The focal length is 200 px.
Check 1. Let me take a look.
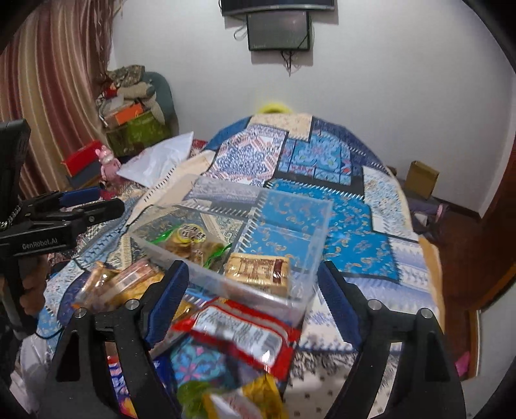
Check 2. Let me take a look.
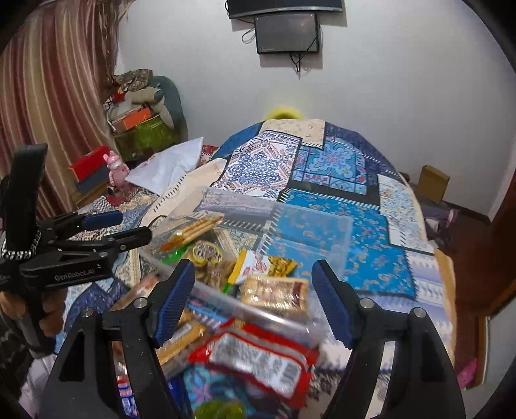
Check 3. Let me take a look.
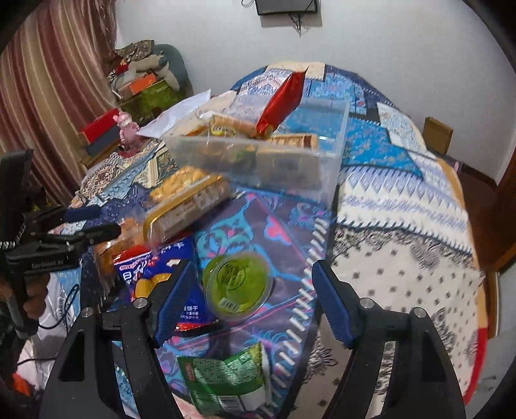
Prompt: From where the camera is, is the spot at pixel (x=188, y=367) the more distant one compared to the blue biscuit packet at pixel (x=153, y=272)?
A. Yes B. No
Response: B. No

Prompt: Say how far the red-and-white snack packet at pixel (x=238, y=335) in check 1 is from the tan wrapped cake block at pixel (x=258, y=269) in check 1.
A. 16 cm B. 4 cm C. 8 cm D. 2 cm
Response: C. 8 cm

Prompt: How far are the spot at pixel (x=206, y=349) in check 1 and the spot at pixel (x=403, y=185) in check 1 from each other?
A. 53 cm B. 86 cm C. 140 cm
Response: C. 140 cm

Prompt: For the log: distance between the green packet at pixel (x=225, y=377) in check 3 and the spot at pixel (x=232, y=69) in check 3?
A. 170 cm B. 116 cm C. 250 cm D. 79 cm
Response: A. 170 cm

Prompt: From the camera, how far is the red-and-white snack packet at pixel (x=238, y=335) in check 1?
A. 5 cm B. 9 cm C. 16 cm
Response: C. 16 cm

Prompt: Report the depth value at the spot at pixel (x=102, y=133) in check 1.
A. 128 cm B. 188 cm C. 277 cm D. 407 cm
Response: A. 128 cm

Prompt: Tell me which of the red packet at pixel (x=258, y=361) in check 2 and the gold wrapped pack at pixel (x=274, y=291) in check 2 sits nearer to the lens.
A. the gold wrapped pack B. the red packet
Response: B. the red packet

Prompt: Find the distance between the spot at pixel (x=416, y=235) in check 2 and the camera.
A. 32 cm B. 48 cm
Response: A. 32 cm

